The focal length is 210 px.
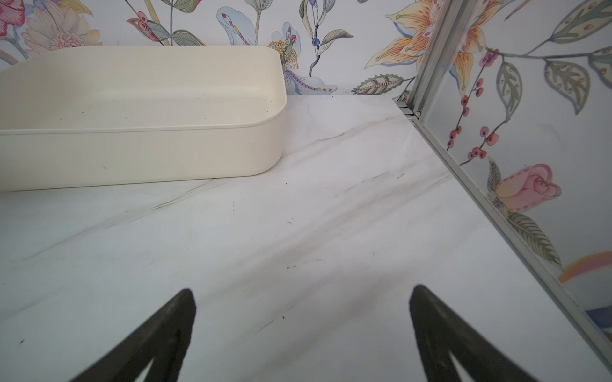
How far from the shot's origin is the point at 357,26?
375 millimetres

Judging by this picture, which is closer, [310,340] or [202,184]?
[310,340]

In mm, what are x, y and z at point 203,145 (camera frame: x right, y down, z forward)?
(-97, -36, 219)

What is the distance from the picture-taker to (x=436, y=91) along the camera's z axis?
16.60 inches

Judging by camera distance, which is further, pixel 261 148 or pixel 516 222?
pixel 516 222

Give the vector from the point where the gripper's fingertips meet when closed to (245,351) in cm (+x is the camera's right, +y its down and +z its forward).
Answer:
(-3.8, 6.0, 5.5)

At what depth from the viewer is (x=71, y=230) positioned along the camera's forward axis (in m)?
0.209

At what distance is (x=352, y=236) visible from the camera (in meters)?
0.214

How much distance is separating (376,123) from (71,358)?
16.31 inches

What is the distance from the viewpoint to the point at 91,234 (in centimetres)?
20.7

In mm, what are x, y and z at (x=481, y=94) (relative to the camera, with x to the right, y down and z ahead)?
(282, -128, 329)

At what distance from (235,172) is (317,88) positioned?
27.6 cm

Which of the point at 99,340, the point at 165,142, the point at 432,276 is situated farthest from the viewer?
the point at 165,142

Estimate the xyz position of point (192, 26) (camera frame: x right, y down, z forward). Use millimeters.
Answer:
(-178, -245, 359)

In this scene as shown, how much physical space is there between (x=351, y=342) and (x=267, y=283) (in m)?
0.076

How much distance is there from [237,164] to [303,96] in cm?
24.3

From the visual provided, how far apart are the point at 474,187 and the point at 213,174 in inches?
14.99

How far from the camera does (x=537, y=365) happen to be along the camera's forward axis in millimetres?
149

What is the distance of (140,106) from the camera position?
367 millimetres

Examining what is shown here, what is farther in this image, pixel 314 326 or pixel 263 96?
pixel 263 96

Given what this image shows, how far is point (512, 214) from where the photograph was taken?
286 mm

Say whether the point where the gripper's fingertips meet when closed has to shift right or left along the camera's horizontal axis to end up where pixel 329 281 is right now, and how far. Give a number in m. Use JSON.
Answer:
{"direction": "right", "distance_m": 0.026}

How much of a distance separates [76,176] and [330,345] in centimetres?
29.6

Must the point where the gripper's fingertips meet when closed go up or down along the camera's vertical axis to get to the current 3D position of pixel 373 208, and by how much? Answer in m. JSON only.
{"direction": "up", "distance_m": 0.024}

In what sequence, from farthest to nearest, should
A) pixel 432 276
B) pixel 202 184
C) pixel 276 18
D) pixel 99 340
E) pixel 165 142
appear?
pixel 276 18
pixel 202 184
pixel 165 142
pixel 432 276
pixel 99 340

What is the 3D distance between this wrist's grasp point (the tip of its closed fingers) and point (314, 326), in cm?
8.3

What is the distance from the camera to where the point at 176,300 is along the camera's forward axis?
3.56 inches
